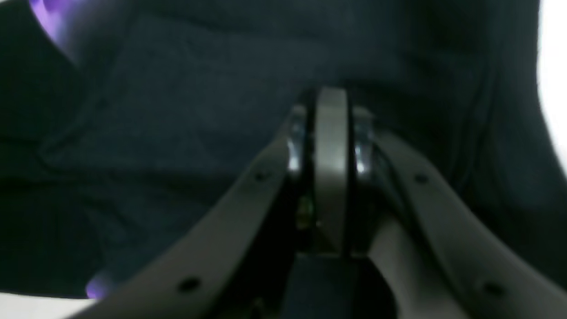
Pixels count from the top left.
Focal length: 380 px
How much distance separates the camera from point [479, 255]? 6.1cm
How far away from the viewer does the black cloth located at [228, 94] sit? 17.9cm
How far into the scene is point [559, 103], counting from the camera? 14.5cm
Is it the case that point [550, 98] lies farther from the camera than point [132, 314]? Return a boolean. True
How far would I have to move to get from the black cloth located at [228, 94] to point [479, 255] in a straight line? 14.0cm
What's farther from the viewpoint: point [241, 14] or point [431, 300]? Point [241, 14]
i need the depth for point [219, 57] 17.8cm
